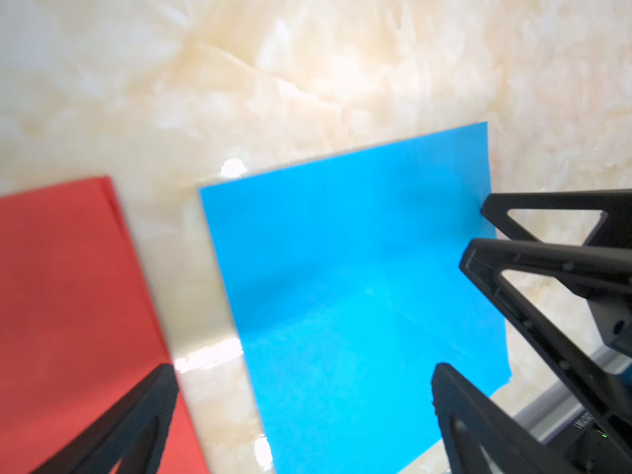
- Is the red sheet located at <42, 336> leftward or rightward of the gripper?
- The answer is left.
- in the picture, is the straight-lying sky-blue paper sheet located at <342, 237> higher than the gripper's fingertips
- Yes.
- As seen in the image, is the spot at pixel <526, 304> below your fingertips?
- No.
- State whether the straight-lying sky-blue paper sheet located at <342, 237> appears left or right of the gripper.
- Pretty sure it's right.
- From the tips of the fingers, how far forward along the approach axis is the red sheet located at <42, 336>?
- Still 0.5 inches.
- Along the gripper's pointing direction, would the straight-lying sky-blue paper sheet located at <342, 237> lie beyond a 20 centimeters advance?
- no
